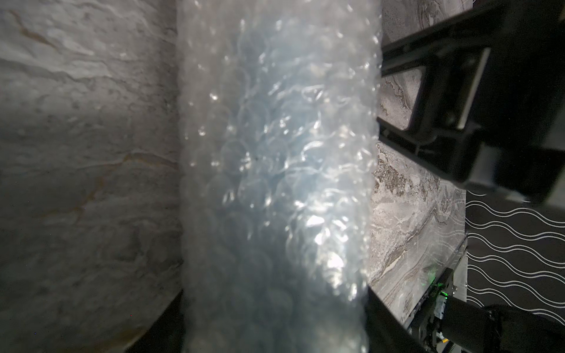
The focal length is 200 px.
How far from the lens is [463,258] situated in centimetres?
51.2

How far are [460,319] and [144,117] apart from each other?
1.537 feet

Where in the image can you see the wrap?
[275,183]

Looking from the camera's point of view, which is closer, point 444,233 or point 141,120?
point 141,120

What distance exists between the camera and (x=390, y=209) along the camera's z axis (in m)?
0.229

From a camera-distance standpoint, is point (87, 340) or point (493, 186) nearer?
point (87, 340)

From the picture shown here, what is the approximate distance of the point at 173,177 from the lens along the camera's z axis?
0.088 meters

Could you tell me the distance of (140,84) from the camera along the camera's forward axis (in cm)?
7.9

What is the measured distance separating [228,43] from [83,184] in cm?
7.0

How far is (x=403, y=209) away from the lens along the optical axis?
254 millimetres

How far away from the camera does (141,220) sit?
0.268 feet

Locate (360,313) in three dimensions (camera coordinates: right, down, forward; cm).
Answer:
(2.8, 4.7, 6.9)

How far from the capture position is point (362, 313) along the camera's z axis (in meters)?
0.069

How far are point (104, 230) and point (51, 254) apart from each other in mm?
14

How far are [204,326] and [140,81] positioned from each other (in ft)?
0.289

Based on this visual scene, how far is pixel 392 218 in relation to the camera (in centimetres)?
23.3

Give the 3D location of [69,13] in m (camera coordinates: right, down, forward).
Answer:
(-0.071, -0.050, 0.067)

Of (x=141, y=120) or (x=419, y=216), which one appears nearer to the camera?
(x=141, y=120)
